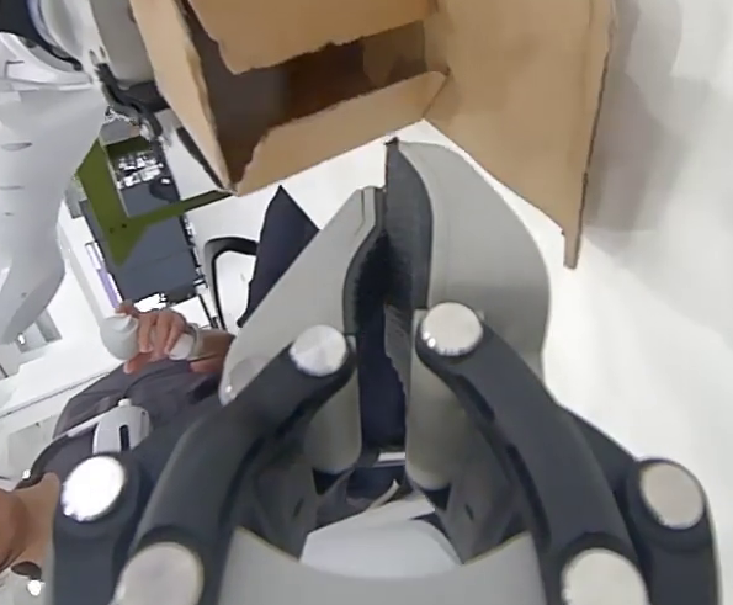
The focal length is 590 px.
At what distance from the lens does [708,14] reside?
9.6 centimetres

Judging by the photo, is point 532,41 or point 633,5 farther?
point 532,41

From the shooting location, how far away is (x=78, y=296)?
17.688ft

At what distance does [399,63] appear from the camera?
0.651 feet

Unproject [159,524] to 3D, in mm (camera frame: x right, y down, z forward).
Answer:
(-23, 24, 70)

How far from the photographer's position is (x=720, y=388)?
0.471 feet

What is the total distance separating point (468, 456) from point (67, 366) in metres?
6.177

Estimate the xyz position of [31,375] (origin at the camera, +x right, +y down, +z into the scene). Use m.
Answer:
(-3.088, 0.639, 5.666)

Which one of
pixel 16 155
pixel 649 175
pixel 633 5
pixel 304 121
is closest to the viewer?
pixel 633 5

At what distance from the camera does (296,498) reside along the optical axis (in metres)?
0.091

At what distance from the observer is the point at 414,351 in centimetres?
8.7

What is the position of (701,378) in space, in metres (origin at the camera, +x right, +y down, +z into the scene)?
(0.084, 0.020, 0.148)

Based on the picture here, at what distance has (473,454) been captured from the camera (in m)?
0.090

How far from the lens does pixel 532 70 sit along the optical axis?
0.145 metres

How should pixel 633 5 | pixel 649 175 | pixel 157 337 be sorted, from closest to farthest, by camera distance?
pixel 633 5, pixel 649 175, pixel 157 337

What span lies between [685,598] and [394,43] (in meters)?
0.182

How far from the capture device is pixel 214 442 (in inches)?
3.11

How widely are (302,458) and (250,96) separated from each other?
133 millimetres

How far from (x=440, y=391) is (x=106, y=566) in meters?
0.045

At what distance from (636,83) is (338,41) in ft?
0.294

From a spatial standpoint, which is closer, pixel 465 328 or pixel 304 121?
pixel 465 328

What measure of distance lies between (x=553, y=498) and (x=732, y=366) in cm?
9.3

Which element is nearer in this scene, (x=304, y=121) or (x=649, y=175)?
(x=649, y=175)
